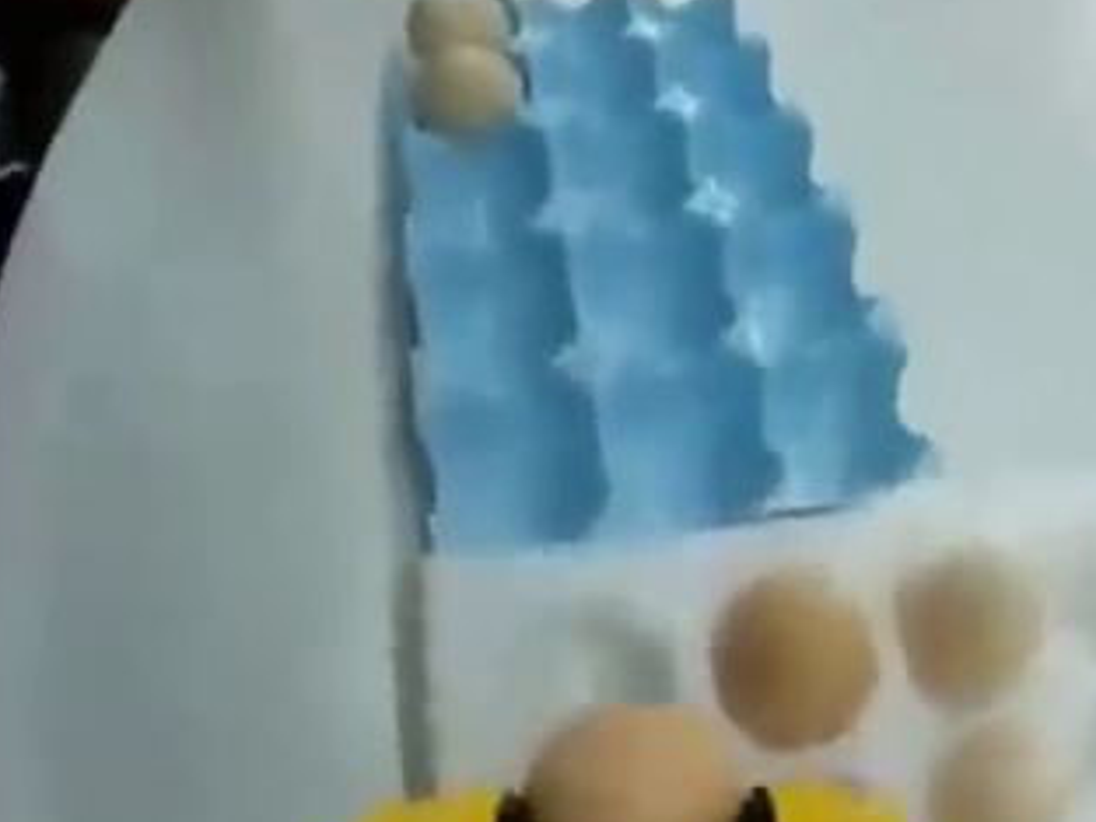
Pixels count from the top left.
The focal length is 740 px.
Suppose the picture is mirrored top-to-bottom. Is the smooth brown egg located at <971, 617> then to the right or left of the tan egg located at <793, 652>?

Right.

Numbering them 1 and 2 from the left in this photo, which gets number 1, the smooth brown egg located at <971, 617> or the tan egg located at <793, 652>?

The tan egg.

